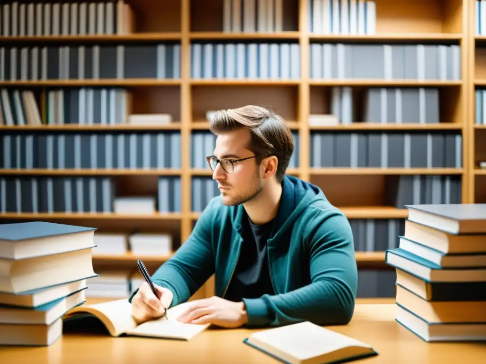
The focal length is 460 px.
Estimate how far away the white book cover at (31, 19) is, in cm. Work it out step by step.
Opposite edges: (31, 2), (30, 36)
Real size: about 21.1 cm
Size in the image = sqrt((31 - 30)^2 + (36 - 2)^2) = 34 px
Distance = focal length * real size / size in the image = 460 * 21.1 / 34 = 285.5 cm
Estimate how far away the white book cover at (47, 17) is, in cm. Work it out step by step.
Opposite edges: (47, 3), (47, 35)
Real size: about 20.6 cm
Size in the image = 35 - 3 = 32 px
Distance = focal length * real size / size in the image = 460 * 20.6 / 32 = 296.1 cm
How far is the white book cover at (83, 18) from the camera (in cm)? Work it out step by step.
Opposite edges: (83, 2), (82, 34)
Real size: about 20.4 cm
Size in the image = sqrt((83 - 82)^2 + (34 - 2)^2) = 32 px
Distance = focal length * real size / size in the image = 460 * 20.4 / 32 = 293.2 cm
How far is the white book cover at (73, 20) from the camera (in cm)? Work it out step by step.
Opposite edges: (73, 2), (73, 35)
Real size: about 20.4 cm
Size in the image = 35 - 2 = 33 px
Distance = focal length * real size / size in the image = 460 * 20.4 / 33 = 284.4 cm
